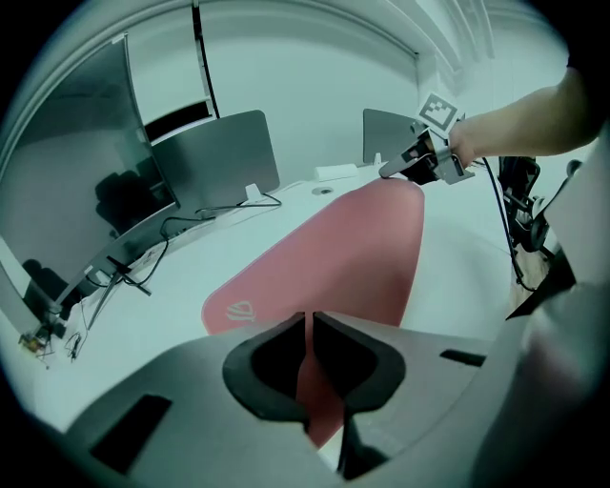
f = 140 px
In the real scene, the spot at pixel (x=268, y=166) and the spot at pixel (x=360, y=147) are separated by 0.486 metres, point to point.
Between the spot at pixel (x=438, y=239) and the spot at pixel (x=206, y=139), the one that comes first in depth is the spot at pixel (x=438, y=239).
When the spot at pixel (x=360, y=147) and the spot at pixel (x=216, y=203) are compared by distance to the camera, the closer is the spot at pixel (x=216, y=203).
